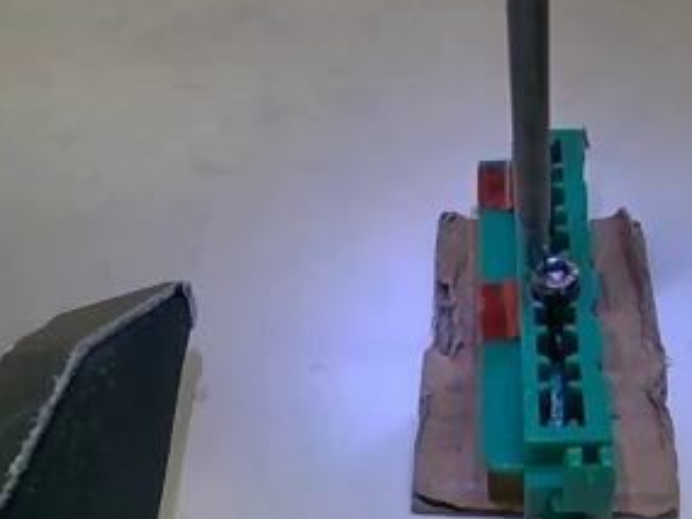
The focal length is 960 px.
Question: please estimate depth for the small green block seen at (561, 327)
Answer: About 98 mm

Question: depth from camera for pixel (274, 398)
Answer: About 112 mm

Question: What distance is pixel (598, 140) from the camera at?
Answer: About 132 mm

Question: Which is closer: pixel (478, 405), pixel (266, 213)?
Answer: Pixel (478, 405)

Question: Compute the depth of pixel (288, 388) in camera coordinates.
Answer: About 113 mm

Question: Need depth of pixel (651, 10) from the camera.
Answer: About 151 mm

